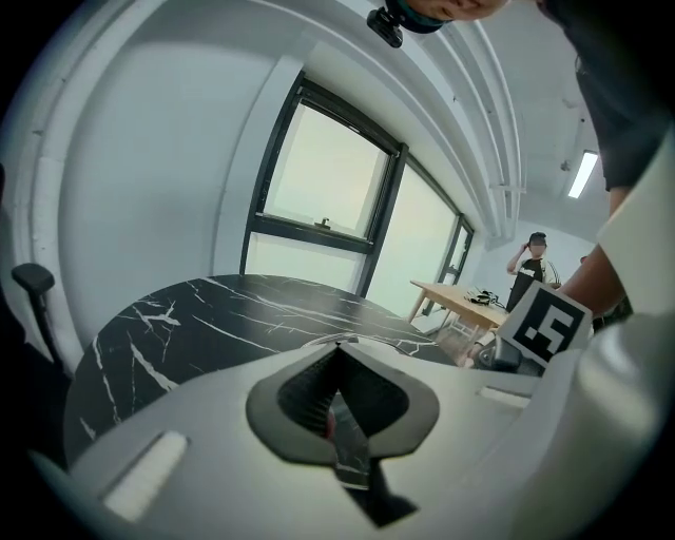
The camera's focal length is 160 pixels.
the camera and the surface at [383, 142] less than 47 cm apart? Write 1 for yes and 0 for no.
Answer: 0
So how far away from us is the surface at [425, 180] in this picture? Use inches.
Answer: Estimated at 54.5 in.
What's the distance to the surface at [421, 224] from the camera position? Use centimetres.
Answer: It's 156.8 cm away.
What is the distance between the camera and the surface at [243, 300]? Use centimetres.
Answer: Approximately 38.7 cm.
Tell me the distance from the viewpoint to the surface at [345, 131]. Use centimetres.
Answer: About 85.6 cm from the camera.
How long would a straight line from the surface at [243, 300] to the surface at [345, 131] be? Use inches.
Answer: About 44.3 in, straight-line.
